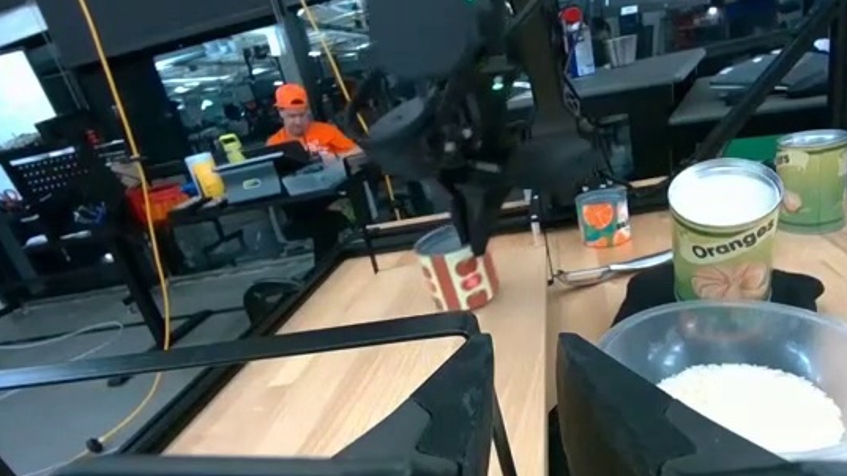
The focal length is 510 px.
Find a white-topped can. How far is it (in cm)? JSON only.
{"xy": [727, 189], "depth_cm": 33.0}
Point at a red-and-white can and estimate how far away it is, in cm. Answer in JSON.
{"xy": [461, 276], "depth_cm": 45.4}
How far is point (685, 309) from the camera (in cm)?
35.5
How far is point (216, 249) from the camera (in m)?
4.180
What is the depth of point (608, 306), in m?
0.498
